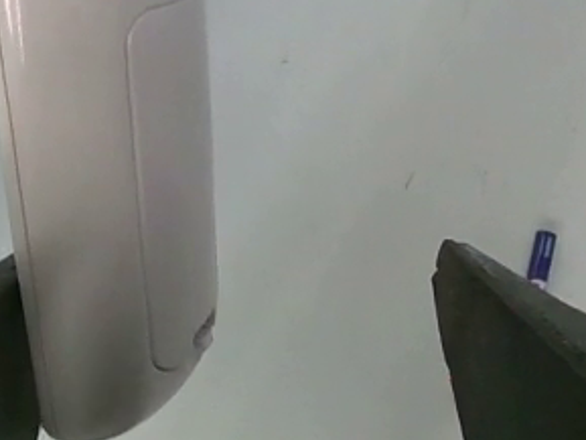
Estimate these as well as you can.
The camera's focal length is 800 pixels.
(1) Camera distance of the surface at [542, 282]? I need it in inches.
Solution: approximately 15.5 in
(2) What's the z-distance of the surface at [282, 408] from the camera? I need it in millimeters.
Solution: approximately 411 mm
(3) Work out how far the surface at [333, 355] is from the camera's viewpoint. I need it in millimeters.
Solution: approximately 414 mm
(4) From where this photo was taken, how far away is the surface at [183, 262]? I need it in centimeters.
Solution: approximately 12.4 cm
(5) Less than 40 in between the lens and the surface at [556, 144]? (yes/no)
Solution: yes
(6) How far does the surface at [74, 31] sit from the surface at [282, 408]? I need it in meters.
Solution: approximately 0.332 m
